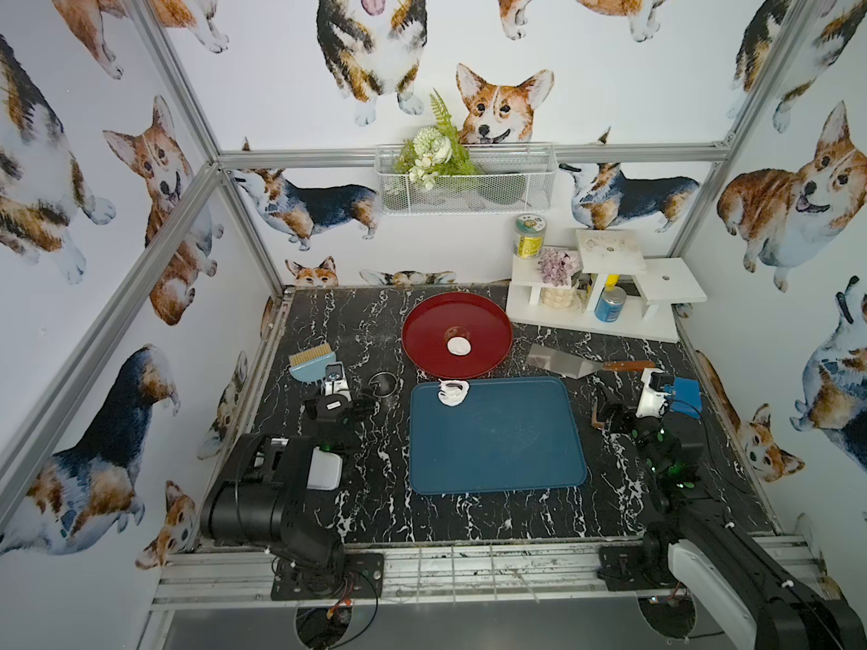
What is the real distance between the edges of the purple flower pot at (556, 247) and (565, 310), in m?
0.233
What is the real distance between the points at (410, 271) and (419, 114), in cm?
47.0
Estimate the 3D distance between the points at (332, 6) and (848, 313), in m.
1.067
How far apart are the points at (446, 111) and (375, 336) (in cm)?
59.7
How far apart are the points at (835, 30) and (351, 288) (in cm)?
119.9
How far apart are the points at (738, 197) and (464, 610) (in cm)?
107.0
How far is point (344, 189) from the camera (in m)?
1.029
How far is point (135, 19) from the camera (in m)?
0.717
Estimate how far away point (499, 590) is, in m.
0.741
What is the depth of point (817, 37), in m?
0.740
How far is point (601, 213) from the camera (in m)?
1.100
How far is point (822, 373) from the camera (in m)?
0.750
